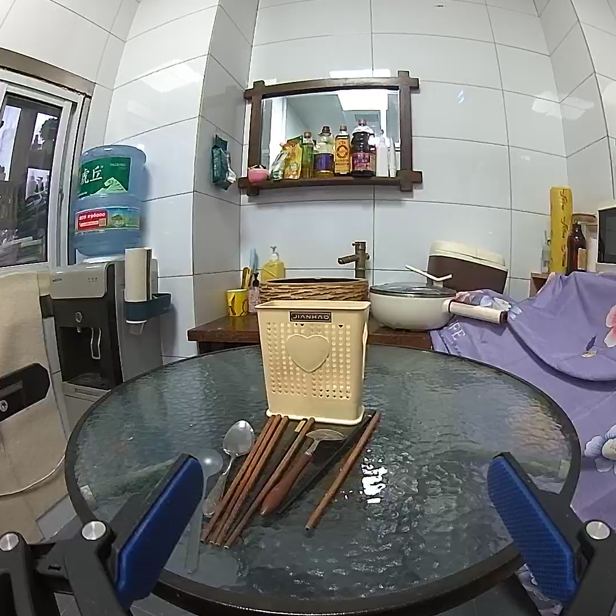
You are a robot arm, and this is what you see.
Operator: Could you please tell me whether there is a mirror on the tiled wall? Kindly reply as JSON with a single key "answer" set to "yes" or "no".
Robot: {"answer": "yes"}
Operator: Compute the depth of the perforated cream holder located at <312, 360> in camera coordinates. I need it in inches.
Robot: ~17.7 inches
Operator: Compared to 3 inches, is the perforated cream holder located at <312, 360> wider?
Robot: yes
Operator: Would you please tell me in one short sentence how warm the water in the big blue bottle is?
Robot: I'm sorry, but I can't tell the water's temperature from a photo.
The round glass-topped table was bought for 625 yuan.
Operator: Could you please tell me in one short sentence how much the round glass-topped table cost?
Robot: The round glass-topped table cost 625 yuan.
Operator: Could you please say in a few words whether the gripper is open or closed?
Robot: The gripper is open.
